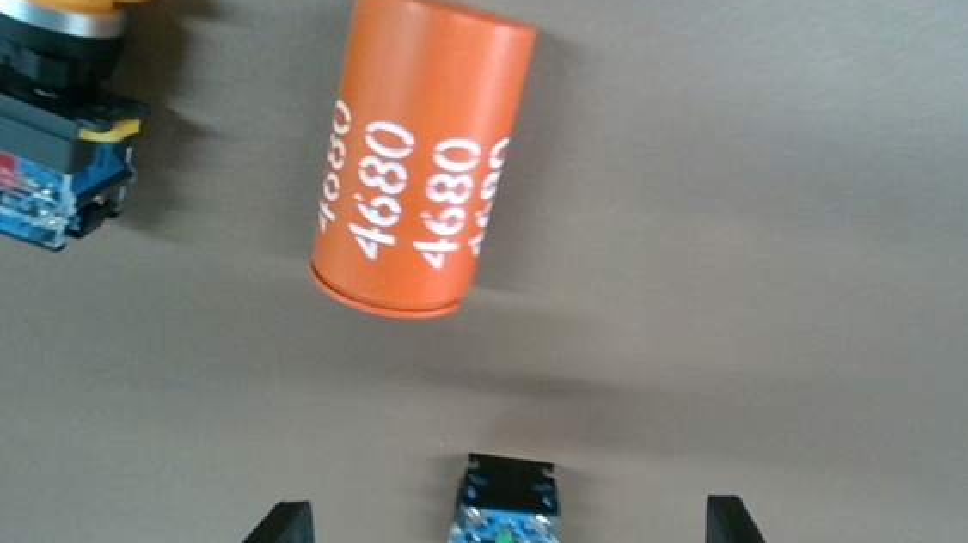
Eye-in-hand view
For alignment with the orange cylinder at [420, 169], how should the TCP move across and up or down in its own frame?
Left: 2.3 cm; up: 8.5 cm
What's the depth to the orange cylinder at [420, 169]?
Approx. 16.4 cm
